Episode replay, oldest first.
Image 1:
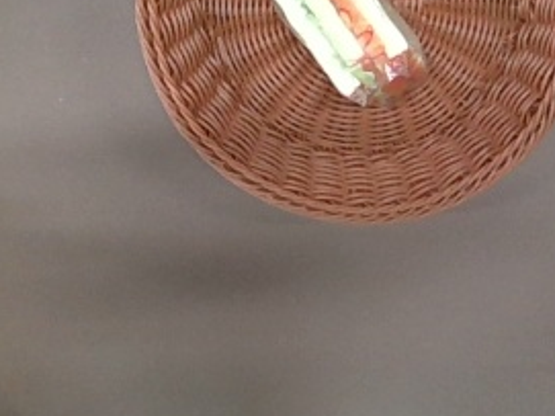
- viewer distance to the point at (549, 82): 0.508 m.
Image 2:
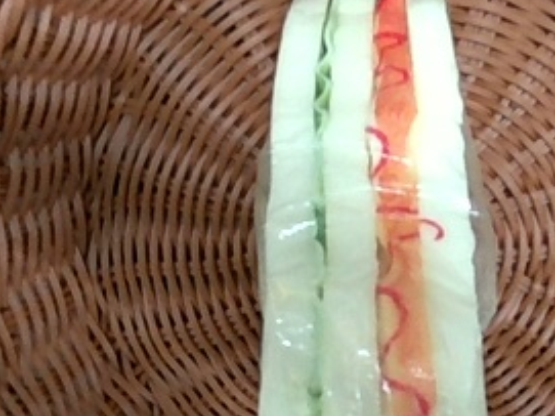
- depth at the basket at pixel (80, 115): 0.262 m.
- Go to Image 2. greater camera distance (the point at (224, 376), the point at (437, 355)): The point at (224, 376).
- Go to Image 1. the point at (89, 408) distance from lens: 0.686 m.
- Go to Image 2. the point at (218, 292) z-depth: 0.274 m.
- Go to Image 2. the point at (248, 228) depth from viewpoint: 0.265 m.
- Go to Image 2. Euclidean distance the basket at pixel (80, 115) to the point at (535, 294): 0.162 m.
